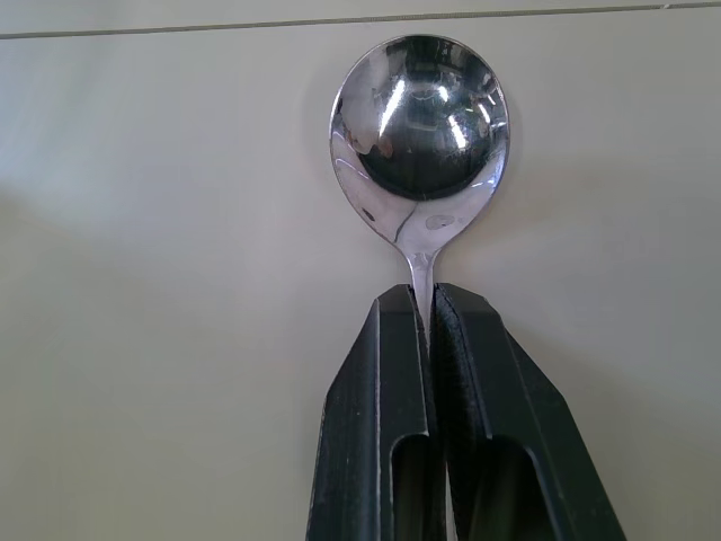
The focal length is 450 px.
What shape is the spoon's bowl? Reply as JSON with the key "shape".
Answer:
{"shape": "round"}
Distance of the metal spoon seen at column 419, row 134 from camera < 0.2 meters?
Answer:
yes
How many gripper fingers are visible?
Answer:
Two
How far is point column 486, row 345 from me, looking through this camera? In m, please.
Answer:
0.069
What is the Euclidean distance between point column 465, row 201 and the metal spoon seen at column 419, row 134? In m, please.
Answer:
0.019
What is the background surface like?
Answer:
Smooth, pale and slightly shiny
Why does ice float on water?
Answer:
Ice floats because it is less dense than liquid water.
